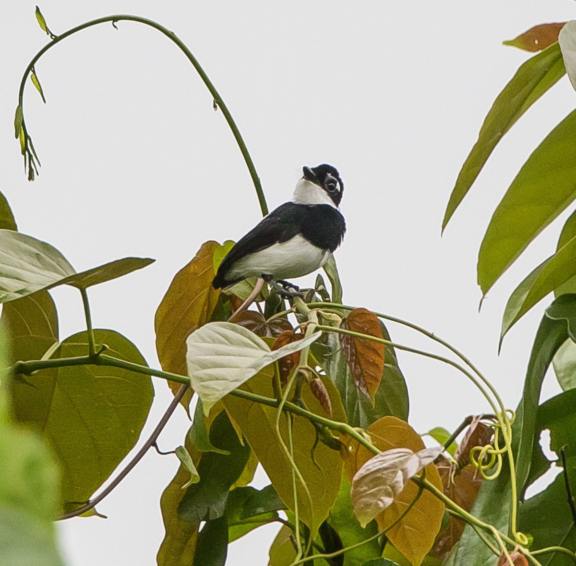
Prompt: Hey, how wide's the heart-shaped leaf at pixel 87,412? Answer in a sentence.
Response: I'd estimate 6.8cm.

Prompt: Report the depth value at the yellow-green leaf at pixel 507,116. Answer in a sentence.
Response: It's roughly 55.3cm from the lens.

